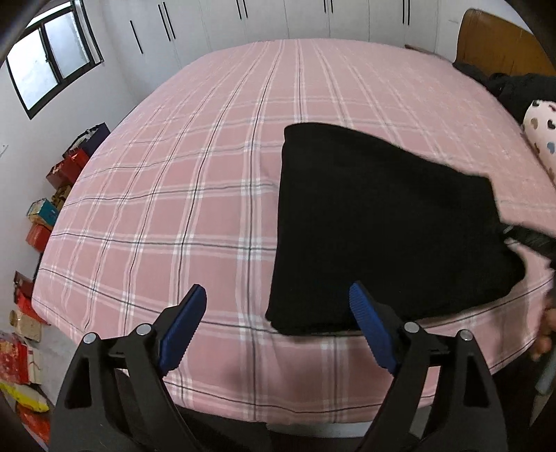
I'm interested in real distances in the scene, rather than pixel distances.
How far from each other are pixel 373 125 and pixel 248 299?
0.364 meters

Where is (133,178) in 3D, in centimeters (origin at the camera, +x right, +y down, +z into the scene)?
(-28.5, -9.6, 34.9)

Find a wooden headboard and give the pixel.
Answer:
(497,38)

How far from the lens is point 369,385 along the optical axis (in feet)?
0.487

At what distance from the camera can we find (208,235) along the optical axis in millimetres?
254

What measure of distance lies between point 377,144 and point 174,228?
1.050 feet

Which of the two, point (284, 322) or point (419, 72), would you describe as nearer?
point (284, 322)

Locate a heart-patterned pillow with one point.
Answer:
[542,138]

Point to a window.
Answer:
(52, 70)

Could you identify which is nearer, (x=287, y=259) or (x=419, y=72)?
(x=287, y=259)

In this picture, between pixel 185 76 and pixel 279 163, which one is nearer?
pixel 279 163

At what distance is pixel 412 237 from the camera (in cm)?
20.3

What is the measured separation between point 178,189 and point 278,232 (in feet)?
0.596

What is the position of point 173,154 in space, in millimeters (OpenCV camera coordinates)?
(-198, -139, 364)

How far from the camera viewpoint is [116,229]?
28.5cm

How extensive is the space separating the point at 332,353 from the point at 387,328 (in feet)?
0.421

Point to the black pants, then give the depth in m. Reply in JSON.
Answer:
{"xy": [382, 222], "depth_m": 0.218}

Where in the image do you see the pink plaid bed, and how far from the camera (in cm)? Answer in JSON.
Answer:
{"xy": [173, 194], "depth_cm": 30.3}

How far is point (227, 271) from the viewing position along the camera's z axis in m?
0.227

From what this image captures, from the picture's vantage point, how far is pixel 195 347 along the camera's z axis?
0.187m

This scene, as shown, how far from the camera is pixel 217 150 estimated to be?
345 millimetres

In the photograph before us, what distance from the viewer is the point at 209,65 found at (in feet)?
2.528
